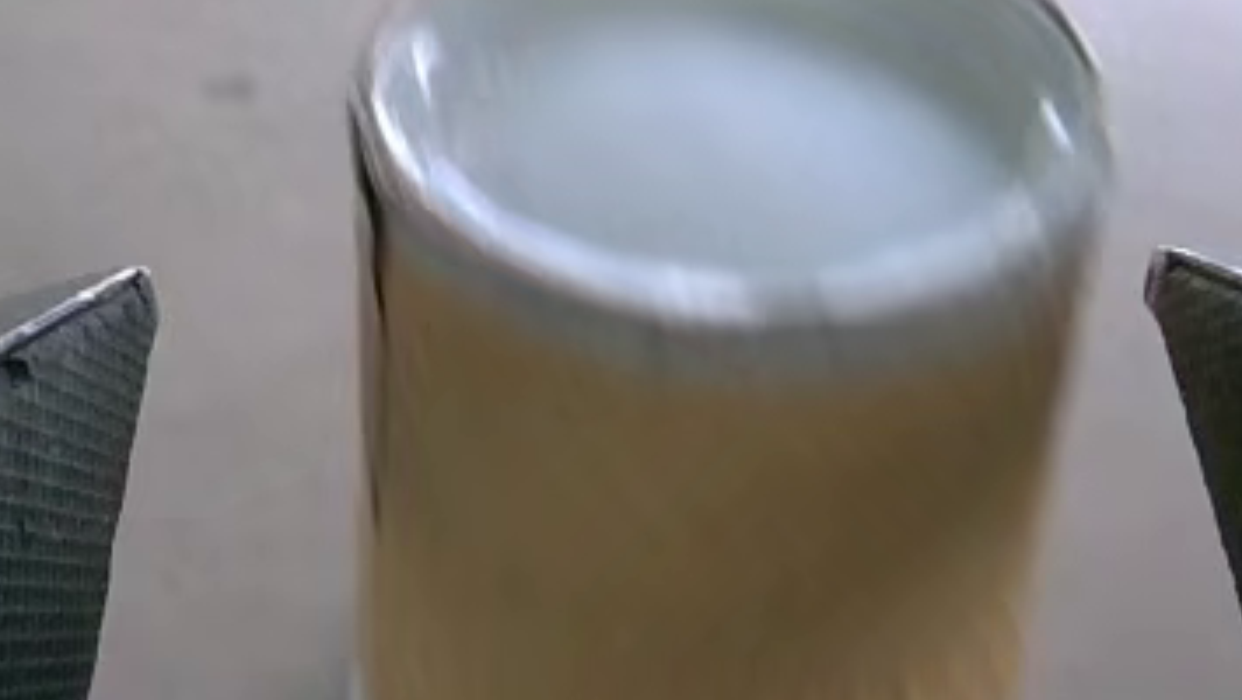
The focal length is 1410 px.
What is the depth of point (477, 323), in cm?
9.5
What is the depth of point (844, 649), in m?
0.11
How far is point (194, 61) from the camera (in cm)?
25.4
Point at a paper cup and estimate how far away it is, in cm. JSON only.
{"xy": [732, 173], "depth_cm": 10.1}
